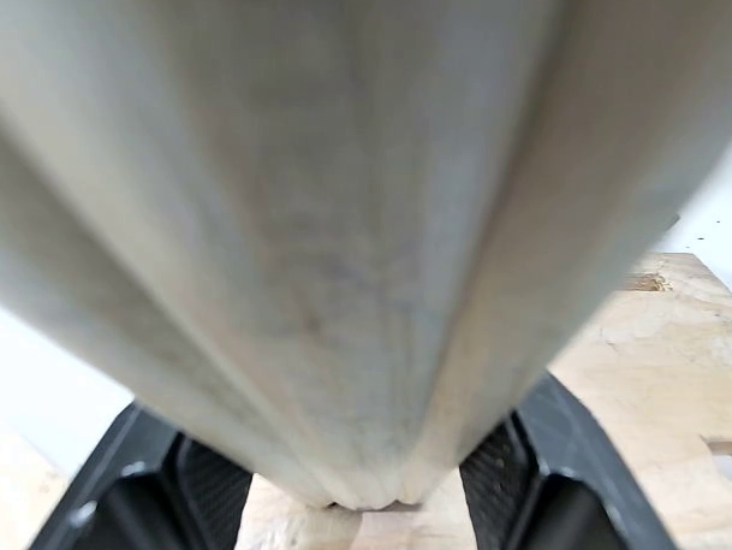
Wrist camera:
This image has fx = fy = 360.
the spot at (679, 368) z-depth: 13 cm
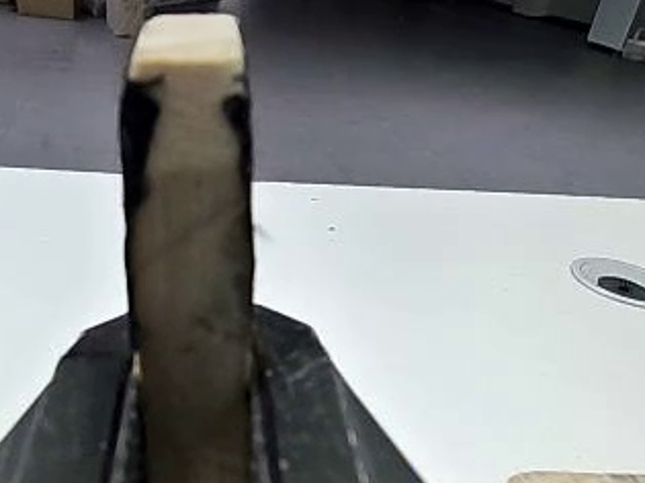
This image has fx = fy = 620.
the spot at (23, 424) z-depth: 6 cm
